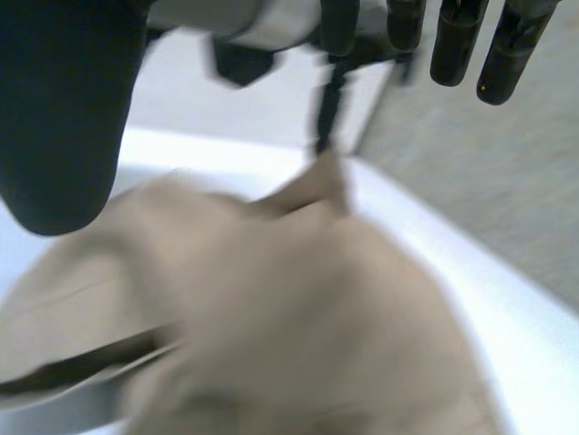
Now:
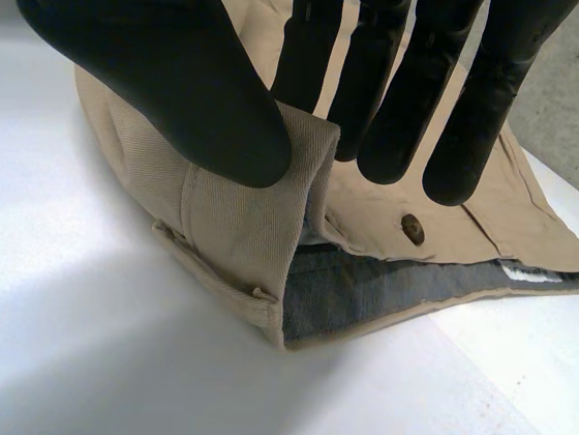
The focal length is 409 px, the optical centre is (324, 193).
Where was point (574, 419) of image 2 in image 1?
out of view
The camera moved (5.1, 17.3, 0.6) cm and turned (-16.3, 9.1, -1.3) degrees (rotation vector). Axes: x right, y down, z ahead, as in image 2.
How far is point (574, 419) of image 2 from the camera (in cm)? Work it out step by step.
Match in image 1: out of view, so can't triangulate
Depth ≈ 20.3 cm
